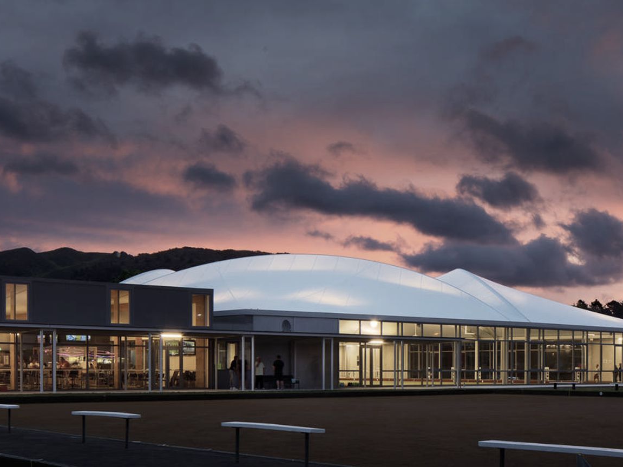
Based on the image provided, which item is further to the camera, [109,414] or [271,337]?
[271,337]

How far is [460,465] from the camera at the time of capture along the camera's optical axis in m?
11.8

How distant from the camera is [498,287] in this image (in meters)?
60.0

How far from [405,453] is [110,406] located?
13795mm

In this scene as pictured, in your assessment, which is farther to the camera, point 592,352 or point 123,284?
point 592,352

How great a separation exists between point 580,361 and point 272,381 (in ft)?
69.7

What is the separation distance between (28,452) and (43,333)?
2539 centimetres

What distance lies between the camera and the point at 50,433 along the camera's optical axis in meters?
14.2

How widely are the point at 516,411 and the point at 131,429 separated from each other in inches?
411

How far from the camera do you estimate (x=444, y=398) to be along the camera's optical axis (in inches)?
1328

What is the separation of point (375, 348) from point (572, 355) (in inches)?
475

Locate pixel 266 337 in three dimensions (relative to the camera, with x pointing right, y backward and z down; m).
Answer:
(-1.86, -41.89, 4.27)

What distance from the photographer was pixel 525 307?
56.2 metres

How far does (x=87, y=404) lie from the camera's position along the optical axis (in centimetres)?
2620

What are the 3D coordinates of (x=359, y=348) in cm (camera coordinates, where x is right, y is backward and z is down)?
(216, -4601, 520)

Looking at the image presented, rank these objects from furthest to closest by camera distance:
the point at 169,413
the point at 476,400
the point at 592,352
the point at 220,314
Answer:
the point at 592,352, the point at 220,314, the point at 476,400, the point at 169,413

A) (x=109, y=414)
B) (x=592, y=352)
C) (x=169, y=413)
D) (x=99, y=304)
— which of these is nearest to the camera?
(x=109, y=414)

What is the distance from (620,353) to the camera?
55.7 metres

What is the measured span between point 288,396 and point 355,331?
13.8m

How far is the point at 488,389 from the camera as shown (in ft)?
124

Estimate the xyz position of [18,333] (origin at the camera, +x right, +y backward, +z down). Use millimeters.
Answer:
(-10447, -36781, 3558)

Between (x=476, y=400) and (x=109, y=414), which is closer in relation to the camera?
(x=109, y=414)

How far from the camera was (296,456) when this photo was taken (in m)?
12.4
